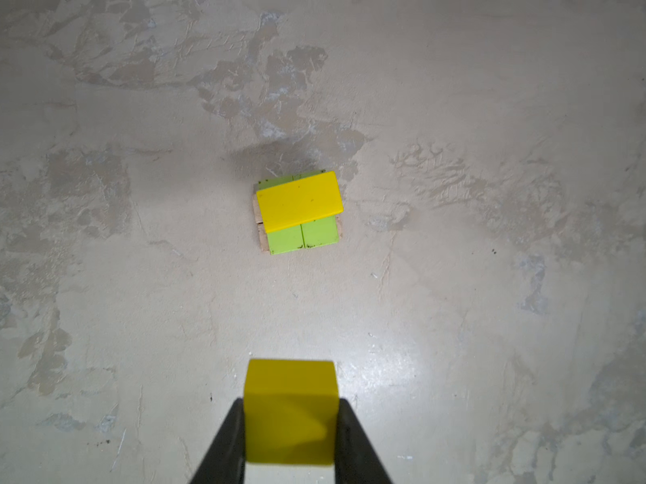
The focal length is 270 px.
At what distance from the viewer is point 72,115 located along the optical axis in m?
0.222

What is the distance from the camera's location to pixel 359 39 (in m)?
0.265

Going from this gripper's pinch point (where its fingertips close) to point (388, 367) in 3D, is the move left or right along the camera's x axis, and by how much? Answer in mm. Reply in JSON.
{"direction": "right", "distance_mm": 73}

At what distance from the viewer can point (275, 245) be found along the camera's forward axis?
0.741 ft

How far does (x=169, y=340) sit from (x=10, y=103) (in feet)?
0.827

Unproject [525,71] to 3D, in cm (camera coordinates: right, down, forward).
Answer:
(20.0, -16.1, 29.4)

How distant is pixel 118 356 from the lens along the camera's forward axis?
0.233 meters

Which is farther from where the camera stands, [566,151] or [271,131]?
[566,151]

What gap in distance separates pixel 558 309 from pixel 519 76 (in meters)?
0.222

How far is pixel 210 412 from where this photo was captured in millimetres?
249

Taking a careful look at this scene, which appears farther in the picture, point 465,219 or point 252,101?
point 465,219

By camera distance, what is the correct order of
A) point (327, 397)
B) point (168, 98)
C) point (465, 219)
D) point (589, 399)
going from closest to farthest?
point (327, 397) → point (168, 98) → point (465, 219) → point (589, 399)

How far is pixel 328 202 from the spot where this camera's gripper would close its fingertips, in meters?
0.132

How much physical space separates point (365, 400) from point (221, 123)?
28.4 centimetres

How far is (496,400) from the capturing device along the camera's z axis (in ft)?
0.967

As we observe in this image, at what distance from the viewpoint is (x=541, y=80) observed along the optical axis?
0.973 feet

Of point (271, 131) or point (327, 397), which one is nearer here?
point (327, 397)

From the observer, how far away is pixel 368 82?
0.877ft

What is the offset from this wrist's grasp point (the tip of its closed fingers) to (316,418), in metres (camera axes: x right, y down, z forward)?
(0.010, 0.005, -0.006)

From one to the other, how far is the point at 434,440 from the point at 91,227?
1.245 ft

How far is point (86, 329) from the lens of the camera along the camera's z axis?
0.228 m

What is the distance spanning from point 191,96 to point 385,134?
189 mm

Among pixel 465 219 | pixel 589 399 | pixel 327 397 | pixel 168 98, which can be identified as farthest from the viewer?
pixel 589 399

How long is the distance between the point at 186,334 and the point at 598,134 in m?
0.448

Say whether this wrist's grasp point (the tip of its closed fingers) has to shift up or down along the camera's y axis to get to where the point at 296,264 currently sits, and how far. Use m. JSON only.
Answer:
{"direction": "up", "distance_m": 0.029}

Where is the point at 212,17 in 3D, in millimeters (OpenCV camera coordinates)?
(-105, -200, 241)

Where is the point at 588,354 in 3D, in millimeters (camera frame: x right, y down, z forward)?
(263, 105, 310)
